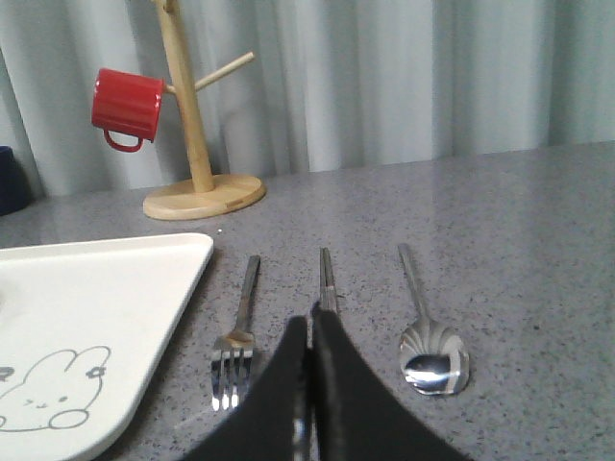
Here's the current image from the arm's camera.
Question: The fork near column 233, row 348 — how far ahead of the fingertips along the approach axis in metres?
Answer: 0.128 meters

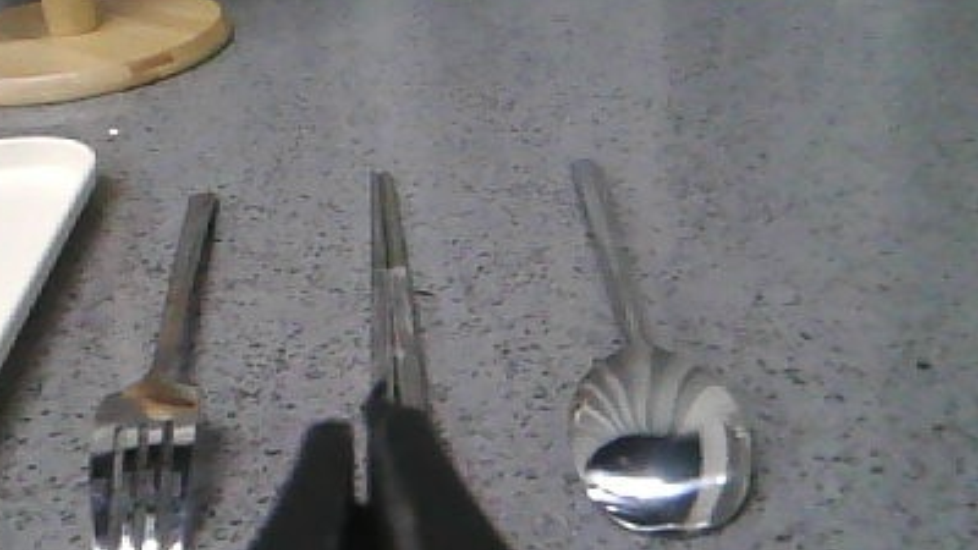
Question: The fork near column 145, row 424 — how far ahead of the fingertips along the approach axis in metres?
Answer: 0.130 meters

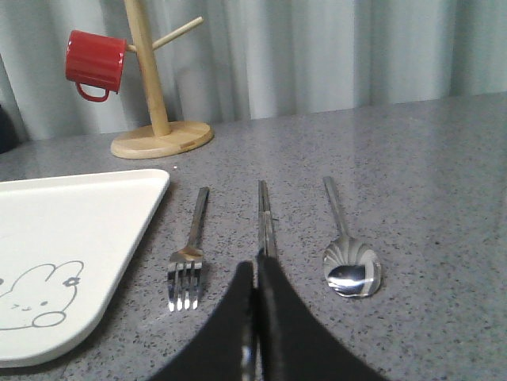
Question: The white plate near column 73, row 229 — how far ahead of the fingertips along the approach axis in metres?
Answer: 0.219 meters

